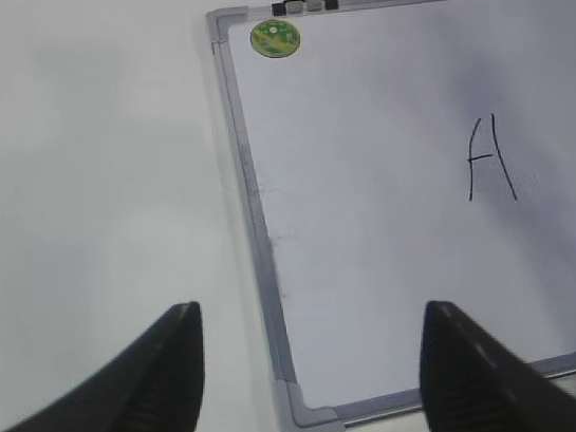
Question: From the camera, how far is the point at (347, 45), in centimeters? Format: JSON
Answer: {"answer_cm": 56.2}

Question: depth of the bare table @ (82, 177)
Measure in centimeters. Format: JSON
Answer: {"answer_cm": 48.4}

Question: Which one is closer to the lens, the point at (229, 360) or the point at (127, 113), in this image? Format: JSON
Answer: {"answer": "point at (229, 360)"}

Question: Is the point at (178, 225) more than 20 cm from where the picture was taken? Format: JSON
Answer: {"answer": true}

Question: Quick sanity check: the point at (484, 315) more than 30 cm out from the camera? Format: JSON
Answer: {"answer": true}

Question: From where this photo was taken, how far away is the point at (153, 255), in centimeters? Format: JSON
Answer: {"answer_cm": 45.7}

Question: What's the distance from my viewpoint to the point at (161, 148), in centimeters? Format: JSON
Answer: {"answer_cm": 50.1}

